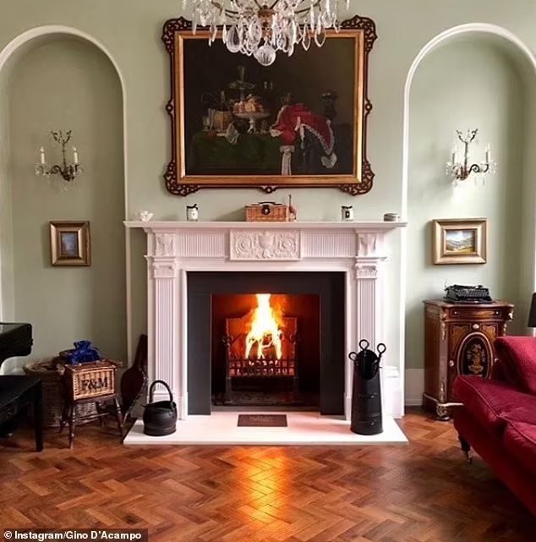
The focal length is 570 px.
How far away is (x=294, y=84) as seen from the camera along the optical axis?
4328 millimetres

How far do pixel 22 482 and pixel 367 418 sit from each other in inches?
86.8

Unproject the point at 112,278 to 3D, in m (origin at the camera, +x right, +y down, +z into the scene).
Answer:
(-1.25, 0.06, 4.62)

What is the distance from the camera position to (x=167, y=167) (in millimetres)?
4344

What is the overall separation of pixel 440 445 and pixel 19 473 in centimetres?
267

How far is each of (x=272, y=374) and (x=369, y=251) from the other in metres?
1.32

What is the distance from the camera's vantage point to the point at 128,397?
14.6 ft

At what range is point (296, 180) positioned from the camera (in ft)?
14.2

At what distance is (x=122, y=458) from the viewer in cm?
364

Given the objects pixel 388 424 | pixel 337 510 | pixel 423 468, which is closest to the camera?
pixel 337 510

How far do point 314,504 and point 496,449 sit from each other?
990 millimetres

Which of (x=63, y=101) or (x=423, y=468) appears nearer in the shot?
(x=423, y=468)

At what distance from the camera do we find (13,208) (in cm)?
458

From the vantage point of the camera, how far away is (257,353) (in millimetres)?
4742

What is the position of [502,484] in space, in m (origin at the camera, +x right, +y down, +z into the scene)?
(1.32, 1.20, 3.23)

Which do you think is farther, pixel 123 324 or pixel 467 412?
pixel 123 324

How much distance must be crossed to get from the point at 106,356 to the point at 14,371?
749 mm

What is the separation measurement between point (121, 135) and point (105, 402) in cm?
205

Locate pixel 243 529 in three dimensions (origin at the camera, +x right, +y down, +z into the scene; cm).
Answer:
(-11, 123, 273)

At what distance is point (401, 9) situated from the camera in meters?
4.29

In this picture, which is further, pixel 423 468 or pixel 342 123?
pixel 342 123

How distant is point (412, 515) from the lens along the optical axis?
288 centimetres

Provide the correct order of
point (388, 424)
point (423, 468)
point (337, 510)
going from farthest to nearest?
point (388, 424) → point (423, 468) → point (337, 510)
